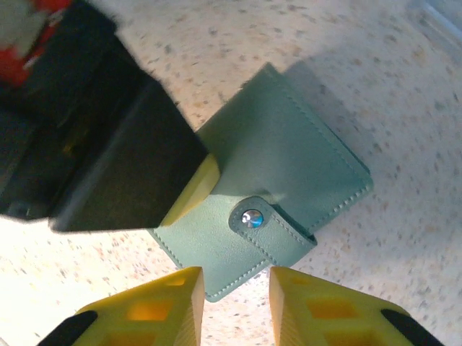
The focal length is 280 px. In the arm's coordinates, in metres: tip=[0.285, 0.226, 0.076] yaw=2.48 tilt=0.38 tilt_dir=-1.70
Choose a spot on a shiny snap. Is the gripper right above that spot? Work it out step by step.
Shiny snap: pixel (250, 218)
Where the gripper would land: (254, 235)
Offset right in the picture ≈ -0.002 m
Offset up in the picture ≈ 0.009 m
Picture right, in the arm's axes = (cos(yaw), sin(yaw)) = (cos(2.48), sin(2.48)) = (-0.789, 0.614)
Picture up, in the arm's axes = (-sin(yaw), cos(yaw)) = (-0.614, -0.789)
Move = offset right × picture right + offset up × picture up = -0.002 × (-0.789, 0.614) + 0.009 × (-0.614, -0.789) = (-0.004, -0.008) m
Target = tip + move = (0.285, 0.226) + (-0.004, -0.008) = (0.281, 0.218) m
Distance to move = √((-0.004)² + (-0.008)²) = 0.009 m
Lined up (within 0.02 m)? 0.009 < 0.02, so yes
